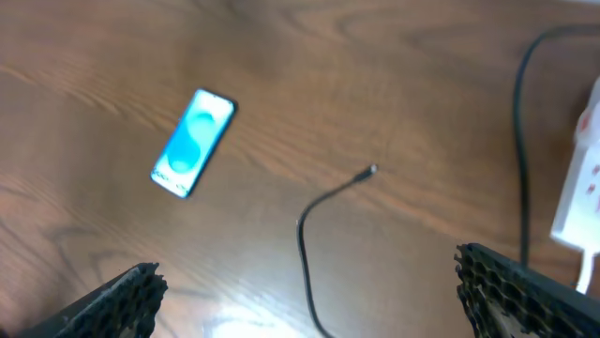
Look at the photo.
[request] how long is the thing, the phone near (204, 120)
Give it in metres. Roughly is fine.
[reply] That's around 0.16 metres.
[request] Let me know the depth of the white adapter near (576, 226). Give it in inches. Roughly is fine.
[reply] Maybe 12 inches.
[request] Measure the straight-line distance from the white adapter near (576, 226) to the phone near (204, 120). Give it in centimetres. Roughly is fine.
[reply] Roughly 47 centimetres in a straight line.
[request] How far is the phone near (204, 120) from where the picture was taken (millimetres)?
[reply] 454 millimetres, roughly.
